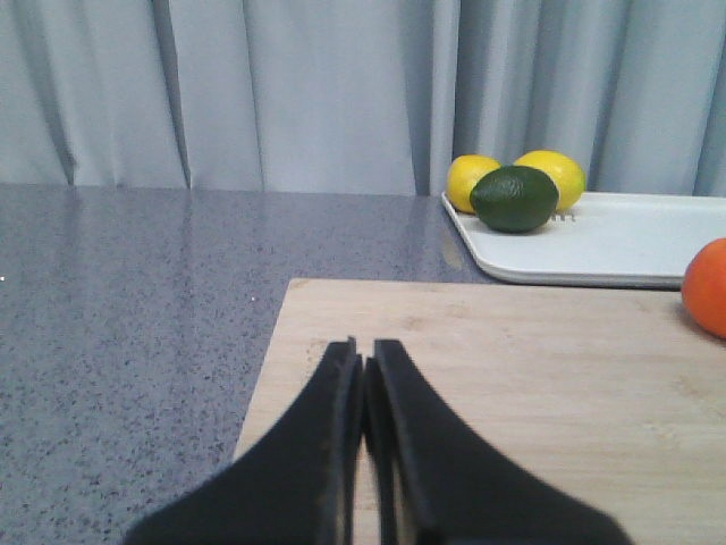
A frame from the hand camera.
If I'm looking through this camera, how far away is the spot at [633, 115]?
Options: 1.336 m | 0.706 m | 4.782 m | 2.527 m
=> 0.706 m
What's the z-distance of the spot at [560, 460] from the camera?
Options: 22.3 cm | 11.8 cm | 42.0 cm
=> 22.3 cm
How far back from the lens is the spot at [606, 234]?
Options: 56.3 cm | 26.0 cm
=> 56.3 cm
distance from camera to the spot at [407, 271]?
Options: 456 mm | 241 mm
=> 456 mm
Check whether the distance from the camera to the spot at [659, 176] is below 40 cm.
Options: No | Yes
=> No
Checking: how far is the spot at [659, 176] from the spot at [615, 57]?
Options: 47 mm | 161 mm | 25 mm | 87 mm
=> 161 mm
